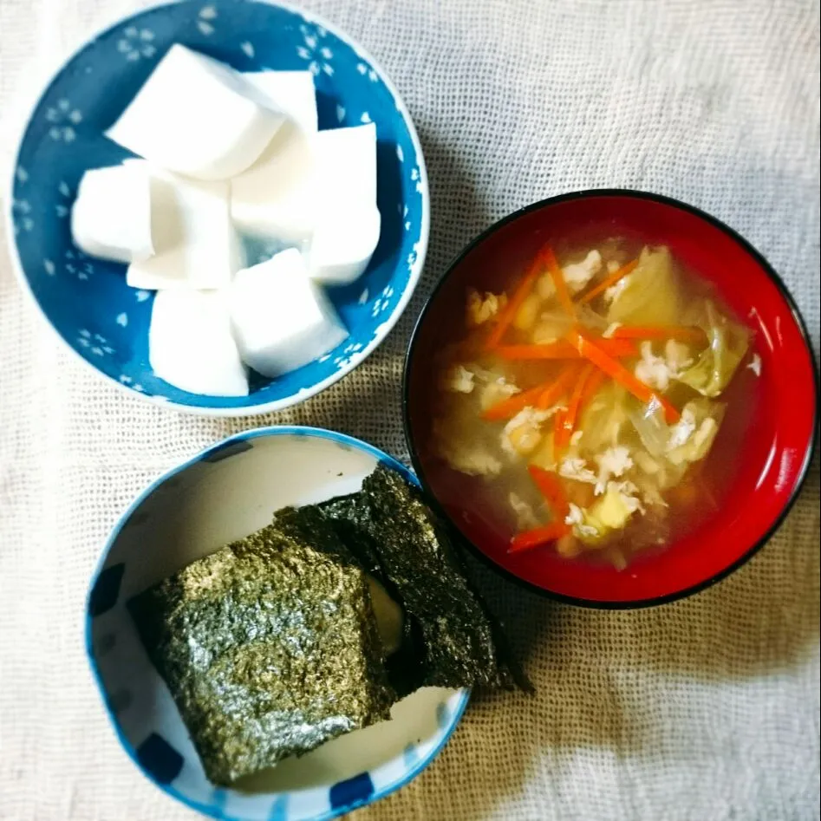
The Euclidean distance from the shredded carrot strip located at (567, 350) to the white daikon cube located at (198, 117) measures 0.121 metres.
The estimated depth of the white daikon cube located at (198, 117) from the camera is 0.328 metres.
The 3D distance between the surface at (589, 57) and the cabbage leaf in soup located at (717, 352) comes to 0.106 metres.
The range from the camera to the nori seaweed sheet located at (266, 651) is 0.338 metres.
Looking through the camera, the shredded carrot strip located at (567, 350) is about 0.342 metres away.
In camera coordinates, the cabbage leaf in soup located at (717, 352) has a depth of 0.341 metres.
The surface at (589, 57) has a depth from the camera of 0.378 metres.
